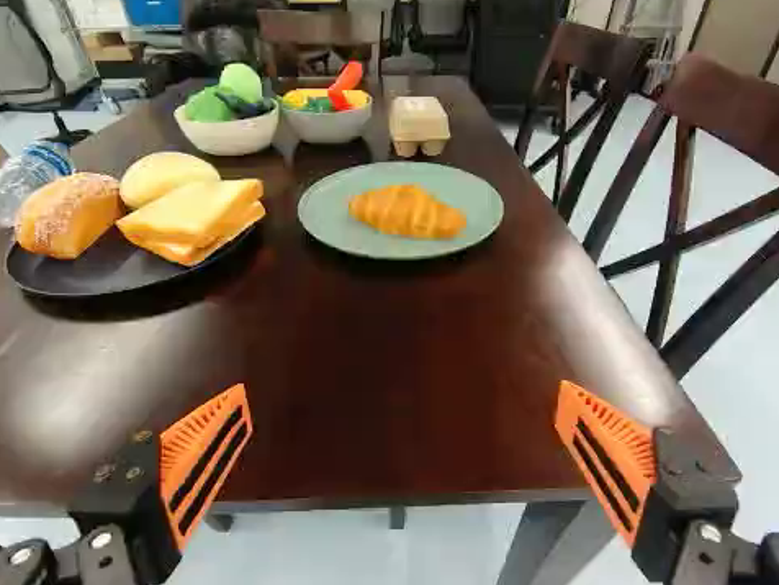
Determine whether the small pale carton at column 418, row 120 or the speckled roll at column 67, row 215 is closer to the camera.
the speckled roll
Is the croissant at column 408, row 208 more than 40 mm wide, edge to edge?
yep
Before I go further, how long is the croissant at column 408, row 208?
approx. 133 mm
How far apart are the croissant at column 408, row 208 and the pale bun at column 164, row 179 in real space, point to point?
approx. 293 mm
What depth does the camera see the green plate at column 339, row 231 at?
approx. 453 mm
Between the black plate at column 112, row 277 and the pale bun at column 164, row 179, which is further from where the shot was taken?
the pale bun
